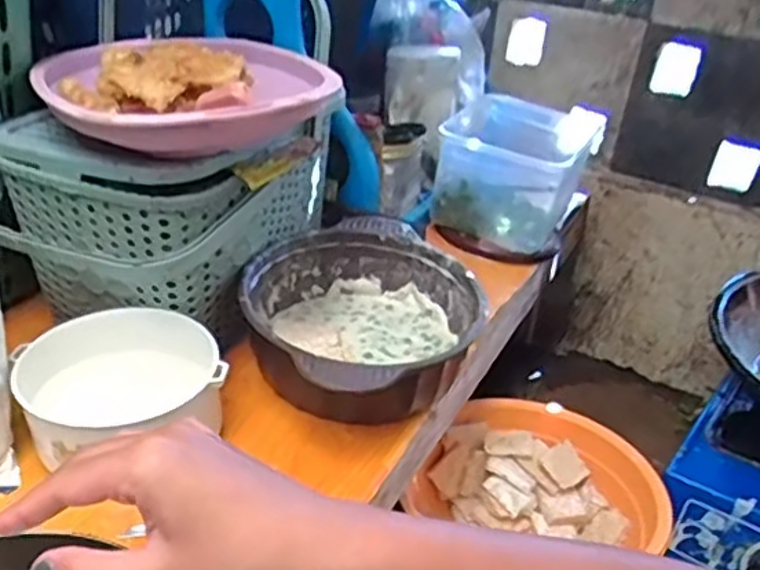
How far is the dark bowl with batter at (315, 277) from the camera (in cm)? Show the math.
Opposite edges: (239, 308), (487, 308)
True size: about 22.0 cm
Size in pixels = 487 - 239 = 248 px
Focal length: about 760 px
Distance = focal length * true size / size in pixels = 760 * 22.0 / 248 = 67.4 cm
